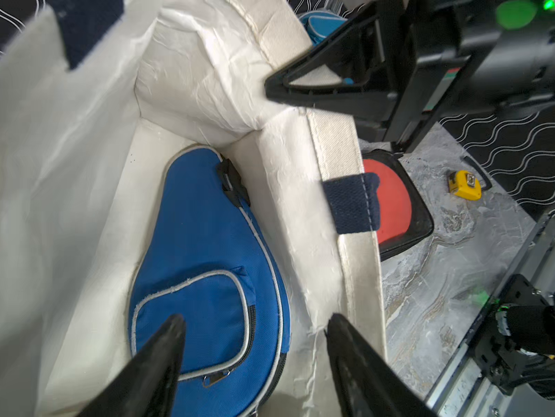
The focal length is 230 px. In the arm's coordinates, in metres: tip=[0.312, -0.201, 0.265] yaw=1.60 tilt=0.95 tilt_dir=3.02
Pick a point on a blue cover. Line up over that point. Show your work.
Blue cover: pixel (209, 277)
Where the gripper would land: (229, 327)
Offset right in the image ≈ -0.023 m
Offset up in the image ≈ 0.043 m
Image right, in the arm's axes = (cos(yaw), sin(yaw)) = (cos(1.60), sin(1.60)) = (-0.029, 1.000)
Image up, in the arm's axes = (-sin(yaw), cos(yaw)) = (-1.000, -0.029)
Move = offset right * image right + offset up * image up = -0.023 * (-0.029, 1.000) + 0.043 * (-1.000, -0.029) = (-0.042, -0.024) m
New position = tip + move = (0.312, -0.201) + (-0.042, -0.024) = (0.270, -0.225) m
Length of the move = sqrt((-0.042)^2 + (-0.024)^2) = 0.048 m
Lined up before the move (within 0.02 m)? 0.048 >= 0.02, so no
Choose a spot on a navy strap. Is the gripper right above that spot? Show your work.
Navy strap: pixel (350, 191)
Where the gripper would land: (229, 327)
Offset right in the image ≈ 0.068 m
Offset up in the image ≈ 0.078 m
Image right, in the arm's axes = (cos(yaw), sin(yaw)) = (cos(1.60), sin(1.60)) = (-0.029, 1.000)
Image up, in the arm's axes = (-sin(yaw), cos(yaw)) = (-1.000, -0.029)
Move = offset right * image right + offset up * image up = 0.068 * (-0.029, 1.000) + 0.078 * (-1.000, -0.029) = (-0.080, 0.066) m
New position = tip + move = (0.312, -0.201) + (-0.080, 0.066) = (0.232, -0.135) m
Length of the move = sqrt((-0.080)^2 + 0.066^2) = 0.104 m
Lined up (within 0.02 m)? 0.104 >= 0.02, so no
